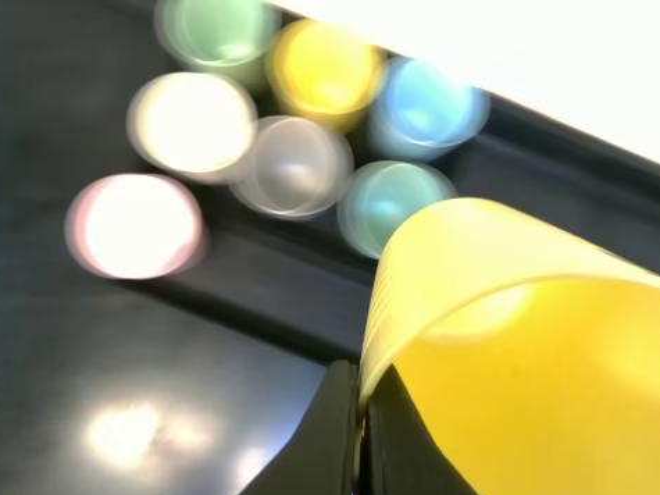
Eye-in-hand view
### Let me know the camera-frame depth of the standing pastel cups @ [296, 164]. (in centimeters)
I'd estimate 34.1 centimeters.

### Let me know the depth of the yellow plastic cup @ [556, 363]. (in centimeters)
I'd estimate 14.5 centimeters.

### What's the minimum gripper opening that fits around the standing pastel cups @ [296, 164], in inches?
My estimate is 3.0 inches.

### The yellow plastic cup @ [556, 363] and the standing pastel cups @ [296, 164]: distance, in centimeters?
roughly 24.3 centimeters

